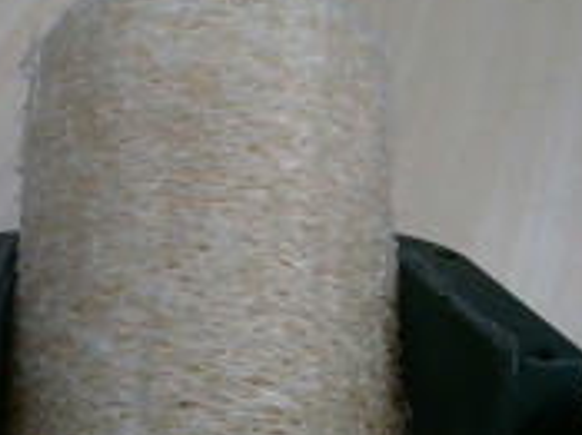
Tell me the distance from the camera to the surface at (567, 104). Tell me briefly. About 21.5 cm from the camera.
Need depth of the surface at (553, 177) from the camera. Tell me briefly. 20.2 cm or so.
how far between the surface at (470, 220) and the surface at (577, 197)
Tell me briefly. Somewhere around 2.9 cm.
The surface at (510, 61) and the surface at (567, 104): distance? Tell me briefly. Around 1.9 cm, point to point.
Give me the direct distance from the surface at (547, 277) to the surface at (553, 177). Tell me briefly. roughly 2.9 cm
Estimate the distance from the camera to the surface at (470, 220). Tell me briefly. 19.1 cm.
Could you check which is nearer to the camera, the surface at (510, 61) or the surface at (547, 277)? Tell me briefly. That would be the surface at (547, 277).
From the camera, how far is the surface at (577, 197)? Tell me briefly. 20.0 cm or so.
